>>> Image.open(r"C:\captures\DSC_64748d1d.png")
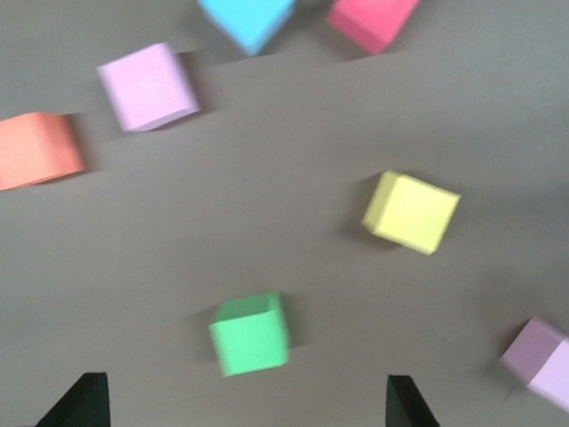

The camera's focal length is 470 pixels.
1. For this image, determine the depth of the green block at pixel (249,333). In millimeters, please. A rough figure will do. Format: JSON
{"estimate_mm": 479}
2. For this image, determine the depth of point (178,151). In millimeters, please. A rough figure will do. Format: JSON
{"estimate_mm": 507}
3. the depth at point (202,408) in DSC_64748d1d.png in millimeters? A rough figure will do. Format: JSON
{"estimate_mm": 558}
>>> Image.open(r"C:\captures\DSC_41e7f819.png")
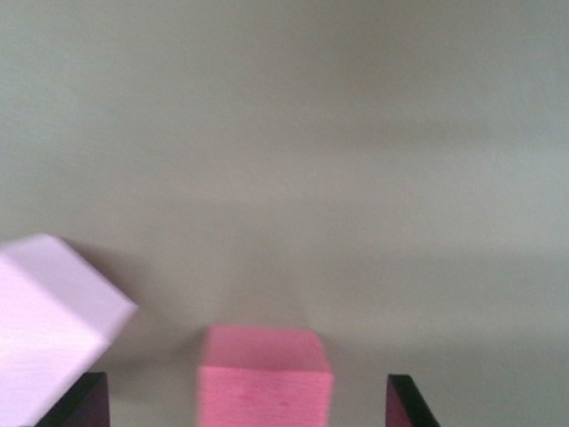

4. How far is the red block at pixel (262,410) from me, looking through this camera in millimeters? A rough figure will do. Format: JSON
{"estimate_mm": 203}
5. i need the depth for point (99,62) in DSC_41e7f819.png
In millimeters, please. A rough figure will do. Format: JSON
{"estimate_mm": 241}
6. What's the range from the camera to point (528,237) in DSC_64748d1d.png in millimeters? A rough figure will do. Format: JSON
{"estimate_mm": 530}
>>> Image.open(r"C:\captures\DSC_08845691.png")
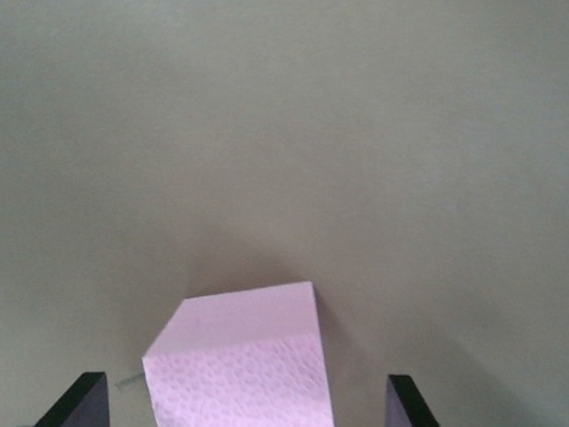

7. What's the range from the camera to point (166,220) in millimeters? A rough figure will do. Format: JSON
{"estimate_mm": 210}
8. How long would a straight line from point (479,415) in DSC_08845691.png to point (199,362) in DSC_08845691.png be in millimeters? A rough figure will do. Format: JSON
{"estimate_mm": 144}
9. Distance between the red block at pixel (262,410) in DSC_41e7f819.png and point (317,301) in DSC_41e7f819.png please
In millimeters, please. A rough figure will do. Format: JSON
{"estimate_mm": 76}
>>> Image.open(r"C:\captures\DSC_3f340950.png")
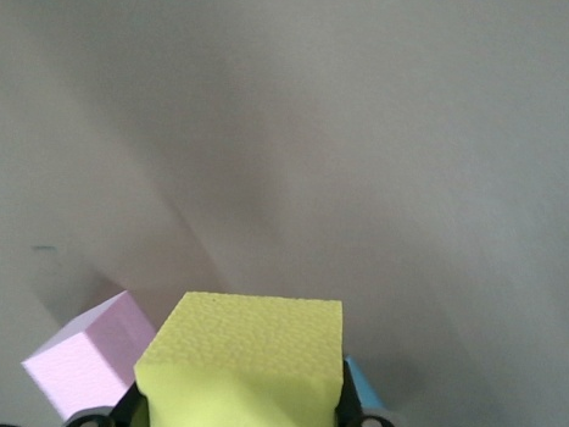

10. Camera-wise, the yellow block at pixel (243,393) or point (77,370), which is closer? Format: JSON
{"estimate": "yellow block at pixel (243,393)"}
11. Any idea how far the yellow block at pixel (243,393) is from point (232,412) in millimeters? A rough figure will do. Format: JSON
{"estimate_mm": 7}
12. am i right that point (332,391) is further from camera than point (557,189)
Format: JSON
{"estimate": false}
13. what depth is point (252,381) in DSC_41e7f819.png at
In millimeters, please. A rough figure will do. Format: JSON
{"estimate_mm": 201}
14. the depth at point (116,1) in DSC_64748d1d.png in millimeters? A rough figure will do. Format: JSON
{"estimate_mm": 481}
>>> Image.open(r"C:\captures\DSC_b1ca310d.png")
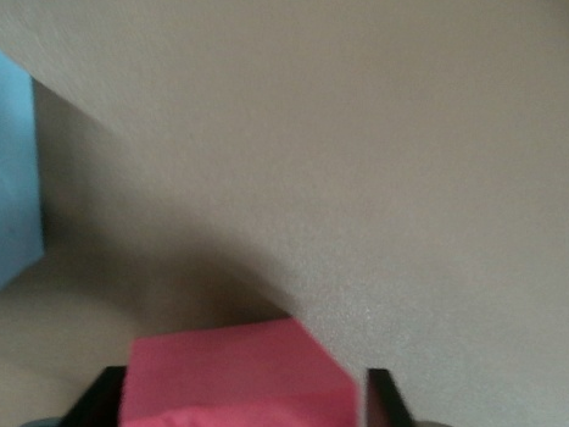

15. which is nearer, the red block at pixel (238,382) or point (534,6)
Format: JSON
{"estimate": "red block at pixel (238,382)"}
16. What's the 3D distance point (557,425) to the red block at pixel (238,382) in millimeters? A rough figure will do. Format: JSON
{"estimate_mm": 176}
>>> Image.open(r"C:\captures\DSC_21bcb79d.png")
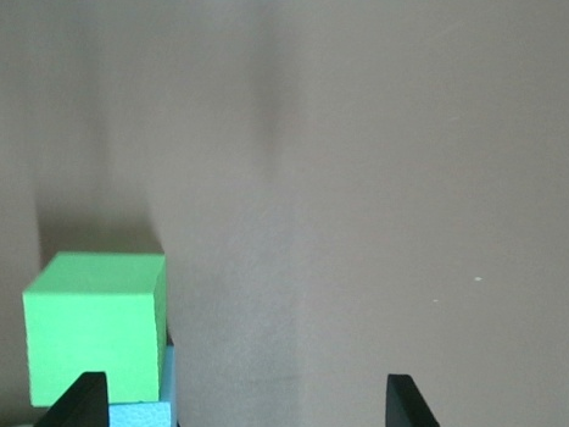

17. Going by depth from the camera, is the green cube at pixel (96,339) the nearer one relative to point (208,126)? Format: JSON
{"estimate": true}
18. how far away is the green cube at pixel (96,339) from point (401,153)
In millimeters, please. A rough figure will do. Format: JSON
{"estimate_mm": 200}
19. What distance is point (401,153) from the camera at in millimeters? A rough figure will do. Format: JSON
{"estimate_mm": 291}
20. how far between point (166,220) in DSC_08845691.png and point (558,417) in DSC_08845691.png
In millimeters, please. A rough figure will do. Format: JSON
{"estimate_mm": 203}
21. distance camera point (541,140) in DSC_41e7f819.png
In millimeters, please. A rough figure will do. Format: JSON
{"estimate_mm": 270}
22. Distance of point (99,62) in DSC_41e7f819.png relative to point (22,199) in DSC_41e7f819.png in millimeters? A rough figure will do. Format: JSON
{"estimate_mm": 81}
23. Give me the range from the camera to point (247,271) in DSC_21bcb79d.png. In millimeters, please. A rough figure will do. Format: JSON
{"estimate_mm": 290}
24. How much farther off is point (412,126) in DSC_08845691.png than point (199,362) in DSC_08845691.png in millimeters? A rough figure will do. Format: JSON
{"estimate_mm": 48}
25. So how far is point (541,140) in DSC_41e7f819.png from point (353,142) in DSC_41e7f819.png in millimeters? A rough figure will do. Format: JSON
{"estimate_mm": 109}
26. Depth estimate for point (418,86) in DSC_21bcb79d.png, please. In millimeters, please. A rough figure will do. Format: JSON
{"estimate_mm": 284}
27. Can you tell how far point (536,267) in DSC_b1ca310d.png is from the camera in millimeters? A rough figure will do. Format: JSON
{"estimate_mm": 209}
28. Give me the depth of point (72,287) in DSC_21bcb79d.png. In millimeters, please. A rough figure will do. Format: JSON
{"estimate_mm": 222}
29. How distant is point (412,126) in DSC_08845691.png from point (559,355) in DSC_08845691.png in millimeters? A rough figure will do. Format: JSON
{"estimate_mm": 125}
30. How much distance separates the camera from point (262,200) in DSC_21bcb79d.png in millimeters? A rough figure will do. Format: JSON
{"estimate_mm": 282}
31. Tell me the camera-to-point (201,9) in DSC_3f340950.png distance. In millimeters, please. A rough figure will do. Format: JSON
{"estimate_mm": 287}
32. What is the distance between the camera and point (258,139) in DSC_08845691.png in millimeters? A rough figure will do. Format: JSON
{"estimate_mm": 204}
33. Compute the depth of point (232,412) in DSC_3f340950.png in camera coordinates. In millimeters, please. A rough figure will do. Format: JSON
{"estimate_mm": 128}
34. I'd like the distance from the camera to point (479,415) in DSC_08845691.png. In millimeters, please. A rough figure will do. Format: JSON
{"estimate_mm": 220}
